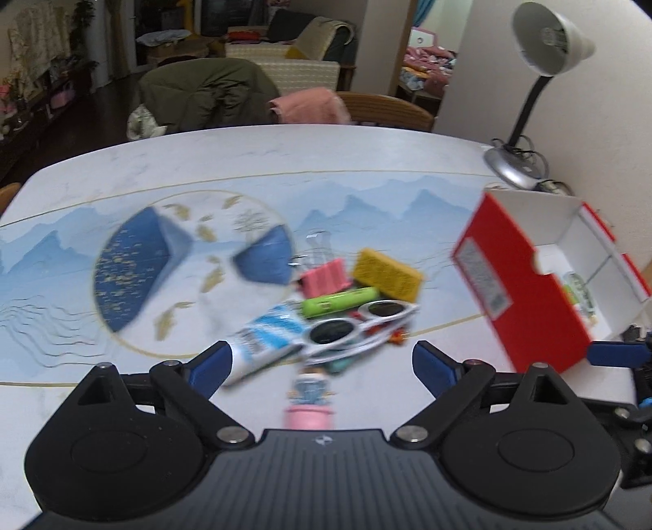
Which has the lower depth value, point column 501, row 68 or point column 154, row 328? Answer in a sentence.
Comparing how far point column 501, row 68 and point column 154, row 328 are from the camera, the nearer is point column 154, row 328.
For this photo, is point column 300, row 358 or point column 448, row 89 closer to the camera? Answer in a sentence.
Of point column 300, row 358 and point column 448, row 89, the lower depth value goes to point column 300, row 358.
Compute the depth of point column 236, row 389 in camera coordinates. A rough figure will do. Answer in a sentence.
From the lens, point column 236, row 389 is about 244 millimeters away.
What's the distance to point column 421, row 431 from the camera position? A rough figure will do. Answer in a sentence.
Relative to the camera, point column 421, row 431 sits at a depth of 60 millimeters.
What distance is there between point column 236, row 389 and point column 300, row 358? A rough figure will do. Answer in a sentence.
As the crow flies, point column 236, row 389 to point column 300, row 358 is 65 millimeters.
